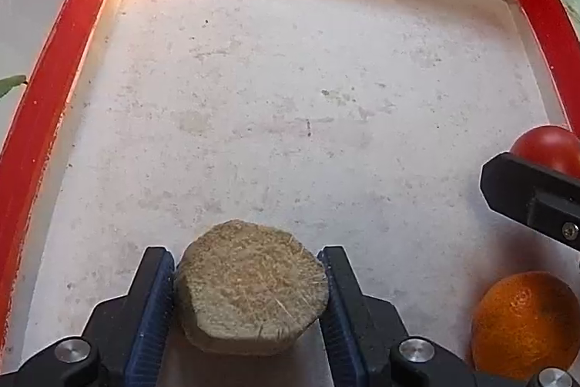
**Question:** Could you work out the distance between the red-rimmed tray seen at (51, 111) and the tan block seen at (248, 286) in cm? Roughly is fine.
**Answer:** ~8 cm

**Question:** Compare the tan block with the red-rimmed tray: which one is closer to the camera?
**Answer:** The tan block

**Question:** Verify: width of the tan block > 5 cm?
**Answer:** No

